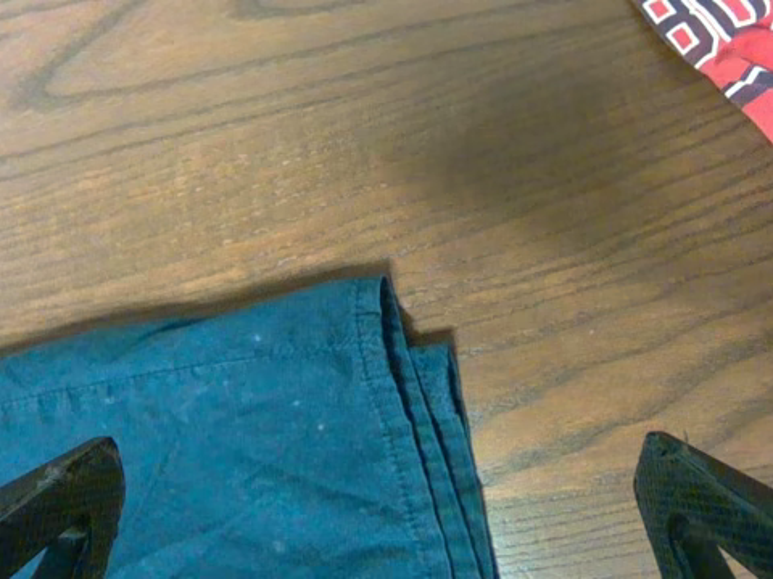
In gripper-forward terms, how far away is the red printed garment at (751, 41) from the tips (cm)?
14.7 cm

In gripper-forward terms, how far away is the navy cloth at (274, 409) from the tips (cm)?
12.1 cm

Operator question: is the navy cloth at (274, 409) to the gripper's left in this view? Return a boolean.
True

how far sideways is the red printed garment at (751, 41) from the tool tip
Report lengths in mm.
Right by 142 mm

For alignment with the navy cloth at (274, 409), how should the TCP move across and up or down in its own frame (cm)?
Left by 4.7 cm, down by 7.8 cm

